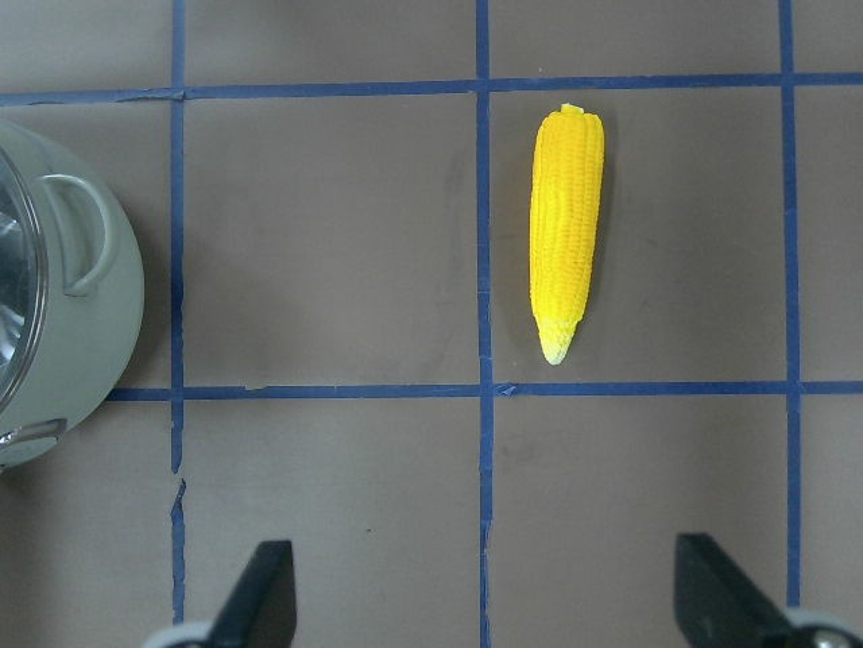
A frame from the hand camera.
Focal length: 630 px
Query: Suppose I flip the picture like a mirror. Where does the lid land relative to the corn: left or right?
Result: right
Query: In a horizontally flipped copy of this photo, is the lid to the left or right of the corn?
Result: right
